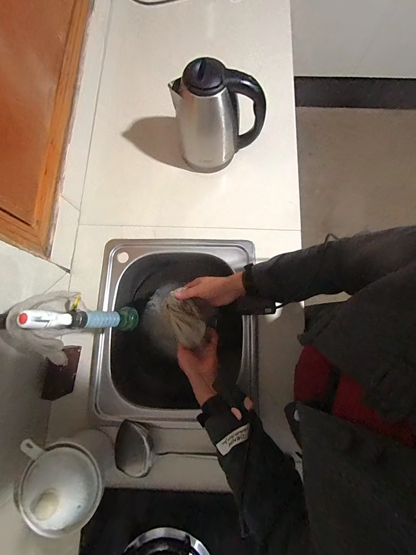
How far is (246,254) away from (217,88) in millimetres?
374

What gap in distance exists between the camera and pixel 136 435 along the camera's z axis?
0.56 meters

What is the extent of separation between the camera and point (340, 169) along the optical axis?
199.5 cm

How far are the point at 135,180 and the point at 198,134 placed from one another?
0.24 metres

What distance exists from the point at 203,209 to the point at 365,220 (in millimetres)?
1948

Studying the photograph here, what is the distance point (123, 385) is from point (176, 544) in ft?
1.26

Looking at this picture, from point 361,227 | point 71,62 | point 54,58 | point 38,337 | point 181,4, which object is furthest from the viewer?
point 361,227

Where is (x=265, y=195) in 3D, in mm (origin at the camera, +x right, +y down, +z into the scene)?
(164, -236, 698)

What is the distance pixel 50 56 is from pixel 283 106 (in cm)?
66.6

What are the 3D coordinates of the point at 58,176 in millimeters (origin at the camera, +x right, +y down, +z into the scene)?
(-383, -258, 622)

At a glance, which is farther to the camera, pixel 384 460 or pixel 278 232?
pixel 278 232

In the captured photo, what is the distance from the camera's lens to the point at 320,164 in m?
1.97

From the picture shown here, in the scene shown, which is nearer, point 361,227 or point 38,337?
point 38,337

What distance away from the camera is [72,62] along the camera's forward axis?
0.72 m

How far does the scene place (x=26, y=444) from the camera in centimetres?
46.7

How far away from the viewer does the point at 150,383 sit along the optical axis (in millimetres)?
641

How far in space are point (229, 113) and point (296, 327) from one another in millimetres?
558

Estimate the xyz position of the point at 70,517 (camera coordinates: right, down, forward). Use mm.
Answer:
(-257, 447, 453)

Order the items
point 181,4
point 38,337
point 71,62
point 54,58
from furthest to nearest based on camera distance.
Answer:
point 181,4
point 71,62
point 54,58
point 38,337

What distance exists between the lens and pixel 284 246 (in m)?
0.66

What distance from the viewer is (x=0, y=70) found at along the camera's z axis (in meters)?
0.49

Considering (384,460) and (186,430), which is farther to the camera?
(186,430)

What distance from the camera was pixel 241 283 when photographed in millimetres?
489
